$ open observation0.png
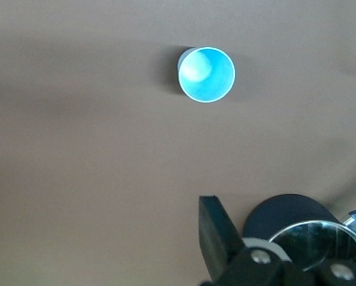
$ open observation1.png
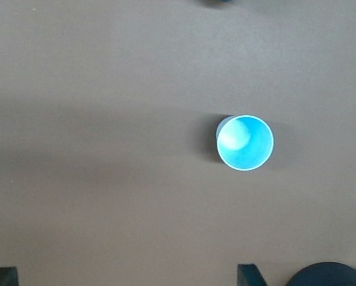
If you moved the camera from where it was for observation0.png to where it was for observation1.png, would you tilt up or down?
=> up
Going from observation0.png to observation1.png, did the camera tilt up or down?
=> up
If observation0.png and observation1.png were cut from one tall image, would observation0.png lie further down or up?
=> down
